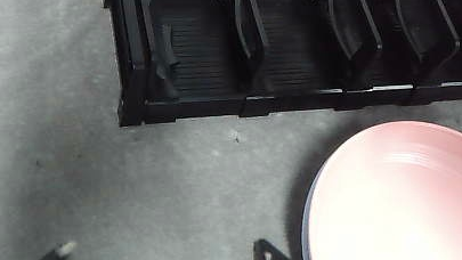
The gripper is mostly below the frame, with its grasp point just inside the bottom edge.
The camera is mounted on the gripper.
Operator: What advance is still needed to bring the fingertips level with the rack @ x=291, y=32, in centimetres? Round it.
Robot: 32 centimetres.
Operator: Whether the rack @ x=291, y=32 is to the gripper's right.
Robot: yes
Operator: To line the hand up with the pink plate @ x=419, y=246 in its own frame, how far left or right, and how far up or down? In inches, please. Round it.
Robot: You'd move 7 inches to the right and 5 inches down.
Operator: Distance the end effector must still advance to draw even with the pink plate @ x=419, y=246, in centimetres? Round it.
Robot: The pink plate @ x=419, y=246 is 21 centimetres ahead.
